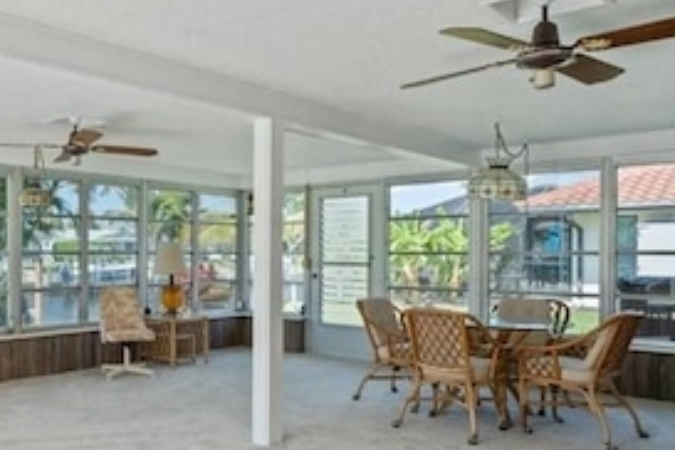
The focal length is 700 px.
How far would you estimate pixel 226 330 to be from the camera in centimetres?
880

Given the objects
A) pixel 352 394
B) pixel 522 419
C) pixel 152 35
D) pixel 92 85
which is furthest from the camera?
pixel 352 394

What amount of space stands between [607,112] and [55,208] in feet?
16.1

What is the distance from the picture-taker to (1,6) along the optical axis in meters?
2.75

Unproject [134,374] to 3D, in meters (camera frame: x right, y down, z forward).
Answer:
(-2.03, 1.50, 6.72)

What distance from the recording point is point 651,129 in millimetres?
6652

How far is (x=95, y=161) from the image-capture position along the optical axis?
6997 millimetres

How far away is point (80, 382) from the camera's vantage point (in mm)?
6237

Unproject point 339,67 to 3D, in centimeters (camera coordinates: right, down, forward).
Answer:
(-2, -86, 410)

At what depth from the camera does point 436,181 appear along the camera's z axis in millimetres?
8029

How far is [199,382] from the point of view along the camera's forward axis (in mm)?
6458

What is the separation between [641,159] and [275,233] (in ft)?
12.4

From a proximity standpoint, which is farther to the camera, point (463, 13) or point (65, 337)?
point (65, 337)

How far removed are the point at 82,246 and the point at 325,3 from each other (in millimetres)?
4954

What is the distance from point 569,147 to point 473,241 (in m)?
1.22

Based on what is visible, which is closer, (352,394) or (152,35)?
(152,35)

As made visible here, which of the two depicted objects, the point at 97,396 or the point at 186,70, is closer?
the point at 186,70

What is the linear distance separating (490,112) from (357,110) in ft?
3.26

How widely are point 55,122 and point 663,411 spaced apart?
526 cm

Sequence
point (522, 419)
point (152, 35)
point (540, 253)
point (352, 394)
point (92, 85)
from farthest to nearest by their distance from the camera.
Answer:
point (540, 253)
point (352, 394)
point (522, 419)
point (92, 85)
point (152, 35)

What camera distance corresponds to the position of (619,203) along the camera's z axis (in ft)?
22.9

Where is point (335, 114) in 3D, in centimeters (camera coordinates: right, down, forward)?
(-6, -77, 522)

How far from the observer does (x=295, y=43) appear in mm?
3581
